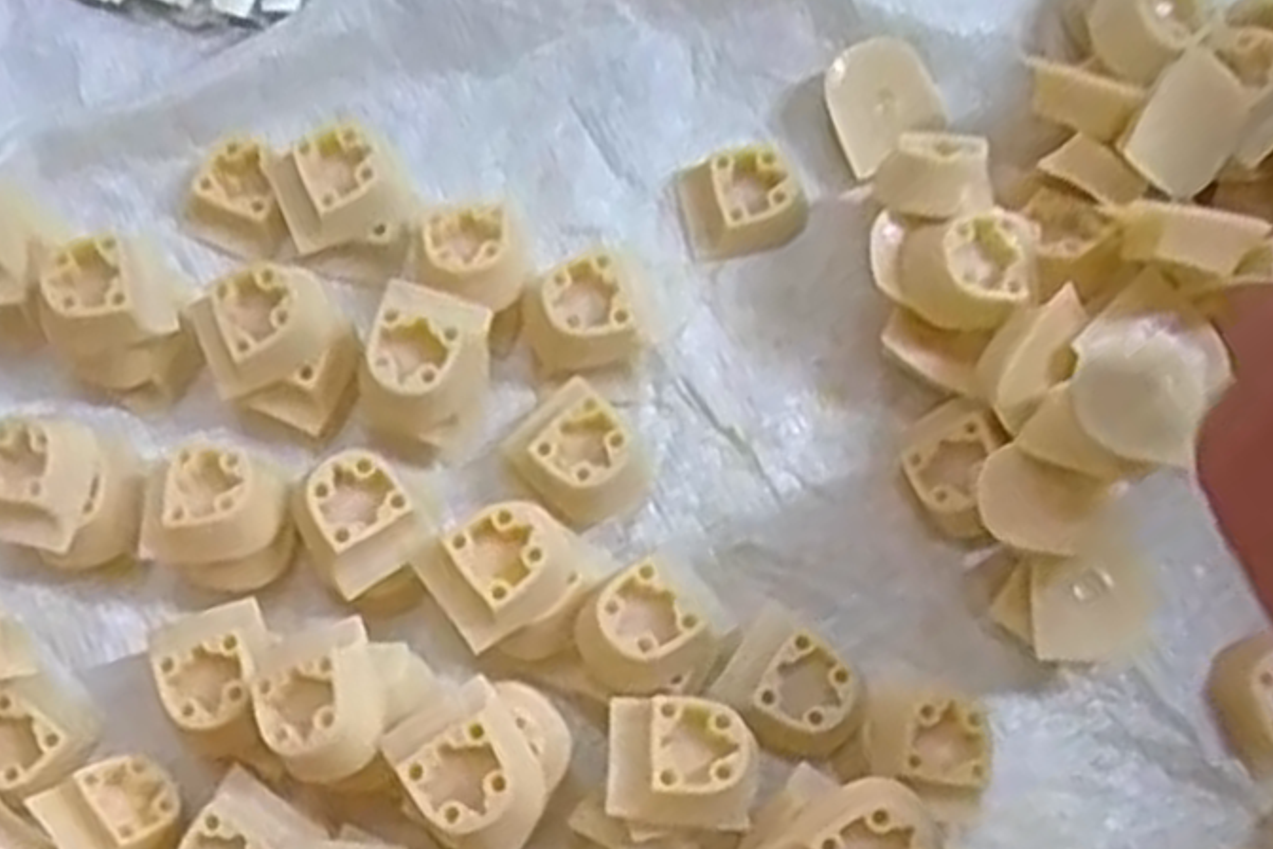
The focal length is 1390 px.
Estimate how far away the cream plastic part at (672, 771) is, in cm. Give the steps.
Edge pixels: (607, 762), (757, 762)
Actual span ≈ 4.5 cm
Span in the image = 757 - 607 = 150 px
Depth = focal length × actual span / span in the image = 1390 × 4.5 / 150 = 41.7 cm
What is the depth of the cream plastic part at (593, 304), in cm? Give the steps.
Edge pixels: (586, 251), (586, 371)
Actual span ≈ 4.2 cm
Span in the image = 371 - 251 = 120 px
Depth = focal length × actual span / span in the image = 1390 × 4.2 / 120 = 48.6 cm
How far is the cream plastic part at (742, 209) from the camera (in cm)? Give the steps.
Edge pixels: (682, 216), (803, 189)
Actual span ≈ 4.6 cm
Span in the image = √((803 - 682)² + (216 - 189)²) = 124 px
Depth = focal length × actual span / span in the image = 1390 × 4.6 / 124 = 51.6 cm
